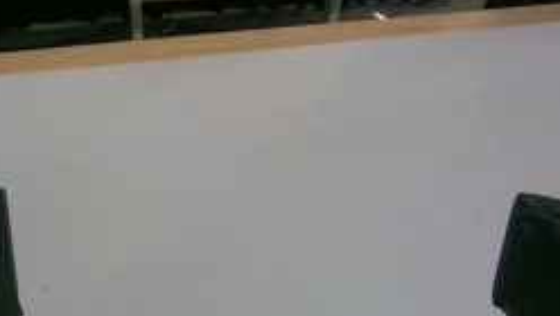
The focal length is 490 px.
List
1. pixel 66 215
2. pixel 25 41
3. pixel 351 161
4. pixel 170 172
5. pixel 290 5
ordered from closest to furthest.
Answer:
pixel 66 215
pixel 170 172
pixel 351 161
pixel 25 41
pixel 290 5

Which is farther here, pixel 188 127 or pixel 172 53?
pixel 172 53

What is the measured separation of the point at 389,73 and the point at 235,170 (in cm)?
19.6

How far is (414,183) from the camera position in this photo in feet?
0.997

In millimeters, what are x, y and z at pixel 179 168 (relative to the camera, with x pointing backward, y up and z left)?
(-289, -6, 61)

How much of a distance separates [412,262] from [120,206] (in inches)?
5.97

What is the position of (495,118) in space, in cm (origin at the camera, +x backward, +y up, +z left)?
(-38.3, 2.8, -15.3)

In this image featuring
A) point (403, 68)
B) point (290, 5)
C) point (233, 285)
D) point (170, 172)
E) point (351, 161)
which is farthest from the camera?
point (290, 5)

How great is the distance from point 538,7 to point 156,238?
2.054ft

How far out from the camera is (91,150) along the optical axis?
0.963ft

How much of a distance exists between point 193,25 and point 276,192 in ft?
6.310

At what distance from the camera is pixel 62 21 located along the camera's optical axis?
198.9cm

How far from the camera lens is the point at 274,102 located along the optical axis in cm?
37.0

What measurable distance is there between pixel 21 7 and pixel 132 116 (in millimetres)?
1918

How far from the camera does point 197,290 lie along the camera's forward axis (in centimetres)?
21.5

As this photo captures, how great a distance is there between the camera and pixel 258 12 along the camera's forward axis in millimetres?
2262

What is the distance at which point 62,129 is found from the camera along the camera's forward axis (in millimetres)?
309

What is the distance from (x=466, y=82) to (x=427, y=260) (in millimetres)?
226

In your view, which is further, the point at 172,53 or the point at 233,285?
the point at 172,53

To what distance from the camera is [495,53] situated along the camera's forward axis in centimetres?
49.1

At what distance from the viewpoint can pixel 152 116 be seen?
1.100 ft

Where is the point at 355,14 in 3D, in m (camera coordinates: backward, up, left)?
(-2.422, 0.669, -0.341)

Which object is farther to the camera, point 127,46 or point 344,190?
point 127,46
